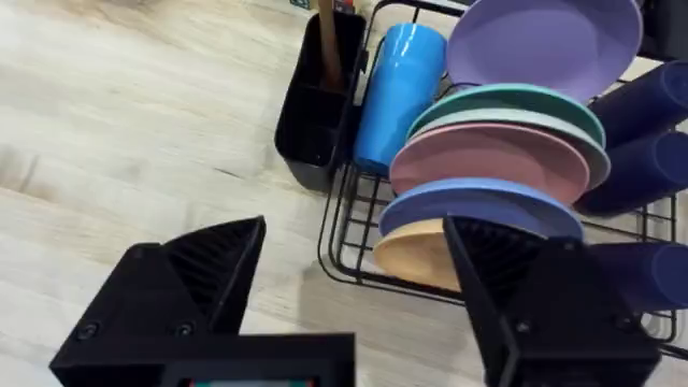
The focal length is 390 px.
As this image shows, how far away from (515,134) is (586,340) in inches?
9.96

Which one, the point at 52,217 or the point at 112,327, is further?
the point at 52,217

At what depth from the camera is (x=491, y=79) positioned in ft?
1.46

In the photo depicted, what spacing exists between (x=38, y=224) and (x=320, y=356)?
1.551 ft

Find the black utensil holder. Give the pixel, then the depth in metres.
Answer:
[310, 124], 0.442 metres

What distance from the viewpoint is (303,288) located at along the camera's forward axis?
1.398 ft

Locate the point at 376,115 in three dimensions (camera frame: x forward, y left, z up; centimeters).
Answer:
(39.8, -2.8, 7.3)

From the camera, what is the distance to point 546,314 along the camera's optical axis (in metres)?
0.11

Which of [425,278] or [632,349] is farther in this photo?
[425,278]

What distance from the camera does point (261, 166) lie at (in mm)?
460

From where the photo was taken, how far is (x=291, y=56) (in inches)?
19.67

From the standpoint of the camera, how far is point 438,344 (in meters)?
0.42

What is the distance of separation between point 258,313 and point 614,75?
440mm

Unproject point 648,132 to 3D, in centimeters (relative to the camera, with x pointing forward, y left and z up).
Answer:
(40.4, -30.9, 5.7)

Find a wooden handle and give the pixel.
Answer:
(328, 44)

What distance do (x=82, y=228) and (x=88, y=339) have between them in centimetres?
38.8

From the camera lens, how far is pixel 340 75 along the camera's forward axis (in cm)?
39.7

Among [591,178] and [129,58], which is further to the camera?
[129,58]

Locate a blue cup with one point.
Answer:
(392, 98)

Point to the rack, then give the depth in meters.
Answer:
(342,230), 0.443 meters

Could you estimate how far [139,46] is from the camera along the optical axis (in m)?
0.49
